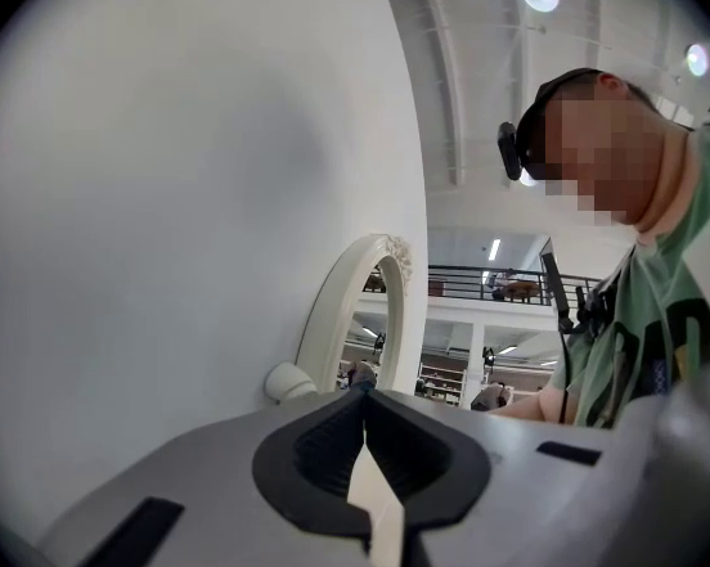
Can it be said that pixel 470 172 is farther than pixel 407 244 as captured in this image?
Yes

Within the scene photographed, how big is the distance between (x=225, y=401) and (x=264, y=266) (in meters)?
0.156

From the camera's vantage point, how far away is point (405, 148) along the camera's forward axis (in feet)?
2.789

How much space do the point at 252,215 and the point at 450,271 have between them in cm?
610.4

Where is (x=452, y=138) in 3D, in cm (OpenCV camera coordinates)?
(234.9, -363.6, 387.4)

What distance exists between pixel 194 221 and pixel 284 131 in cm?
17.1

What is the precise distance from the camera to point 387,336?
0.705 meters

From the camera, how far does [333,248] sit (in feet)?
1.124

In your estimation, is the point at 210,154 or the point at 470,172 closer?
the point at 210,154

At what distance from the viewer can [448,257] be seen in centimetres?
623.0

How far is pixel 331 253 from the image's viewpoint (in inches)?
13.25

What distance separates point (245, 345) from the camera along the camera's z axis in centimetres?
19.2

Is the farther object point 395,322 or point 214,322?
point 395,322

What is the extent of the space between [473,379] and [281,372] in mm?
4134

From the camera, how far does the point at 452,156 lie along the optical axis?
4258 mm

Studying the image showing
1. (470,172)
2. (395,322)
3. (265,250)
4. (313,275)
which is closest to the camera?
(265,250)

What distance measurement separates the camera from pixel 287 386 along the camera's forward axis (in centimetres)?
21.0

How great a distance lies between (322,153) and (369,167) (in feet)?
0.710

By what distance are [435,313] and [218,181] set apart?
14.229 feet

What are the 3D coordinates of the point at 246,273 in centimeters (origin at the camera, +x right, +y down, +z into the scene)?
(-11.6, -1.2, 19.3)

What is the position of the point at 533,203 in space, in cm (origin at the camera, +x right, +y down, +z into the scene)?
(501.2, -235.5, 410.4)

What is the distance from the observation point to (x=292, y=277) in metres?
0.257

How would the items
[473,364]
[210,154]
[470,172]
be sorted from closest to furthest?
[210,154] → [473,364] → [470,172]
